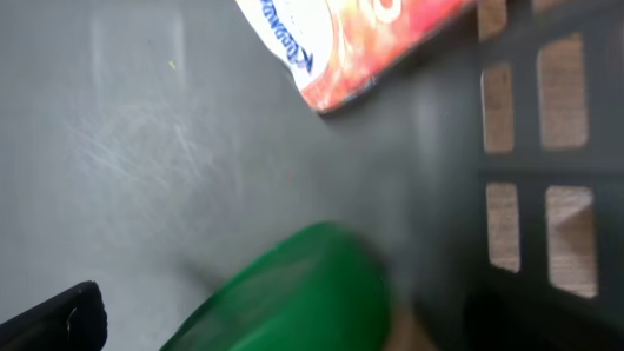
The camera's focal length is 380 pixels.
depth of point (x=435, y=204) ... 0.138 m.
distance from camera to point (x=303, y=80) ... 0.119 m.
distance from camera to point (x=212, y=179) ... 0.136 m.
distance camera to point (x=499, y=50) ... 0.117 m.
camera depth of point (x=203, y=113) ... 0.135 m.
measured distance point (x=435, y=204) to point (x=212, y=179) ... 0.080 m.
